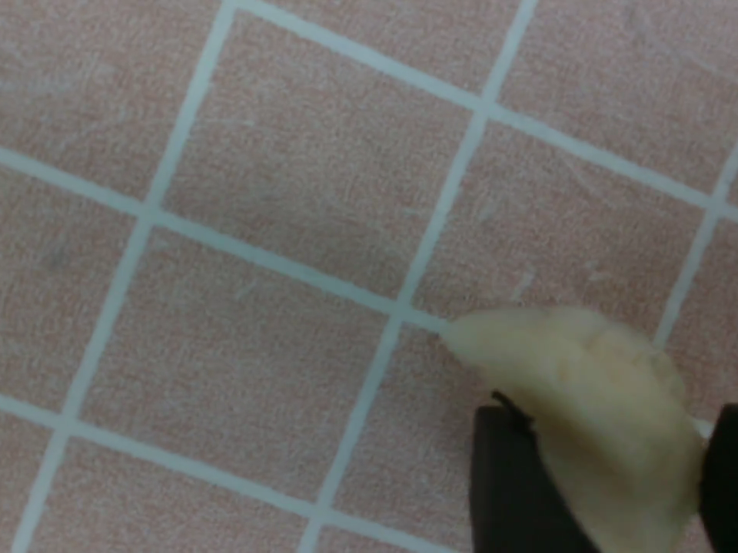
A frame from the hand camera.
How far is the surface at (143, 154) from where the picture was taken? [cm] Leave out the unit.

13.0

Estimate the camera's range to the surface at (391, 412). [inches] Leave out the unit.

5.5

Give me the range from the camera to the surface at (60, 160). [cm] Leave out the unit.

12.8

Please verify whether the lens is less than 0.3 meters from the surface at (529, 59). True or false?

True

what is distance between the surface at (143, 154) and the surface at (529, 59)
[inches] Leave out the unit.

3.0

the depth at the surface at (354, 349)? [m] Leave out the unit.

0.138

